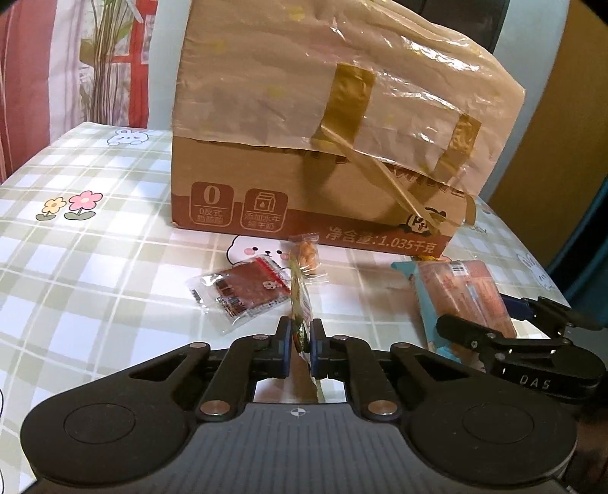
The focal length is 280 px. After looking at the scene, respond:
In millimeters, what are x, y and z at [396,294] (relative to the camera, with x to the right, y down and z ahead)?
(89, 34, 246)

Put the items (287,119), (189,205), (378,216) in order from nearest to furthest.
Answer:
(287,119)
(189,205)
(378,216)

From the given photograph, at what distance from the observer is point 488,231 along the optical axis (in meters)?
0.42

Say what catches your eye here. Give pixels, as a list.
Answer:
- thin gold packet [300, 300]

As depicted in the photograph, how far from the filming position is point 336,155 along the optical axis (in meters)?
0.20

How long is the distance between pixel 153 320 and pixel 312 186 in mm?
155

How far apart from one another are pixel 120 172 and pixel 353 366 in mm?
335

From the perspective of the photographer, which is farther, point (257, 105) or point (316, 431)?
point (257, 105)

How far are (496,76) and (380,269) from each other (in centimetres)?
21.3

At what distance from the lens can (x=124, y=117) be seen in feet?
1.81

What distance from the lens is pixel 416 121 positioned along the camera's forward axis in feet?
0.61

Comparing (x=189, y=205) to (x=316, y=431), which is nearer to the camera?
(x=316, y=431)

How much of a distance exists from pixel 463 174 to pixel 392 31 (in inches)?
5.67

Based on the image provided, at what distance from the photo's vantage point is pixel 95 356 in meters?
0.14

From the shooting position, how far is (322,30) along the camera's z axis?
0.14 m

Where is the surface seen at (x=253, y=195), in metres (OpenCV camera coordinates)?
(-0.036, -0.049, 0.221)

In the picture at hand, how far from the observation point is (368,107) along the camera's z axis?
17.7 cm

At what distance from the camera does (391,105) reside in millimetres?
177
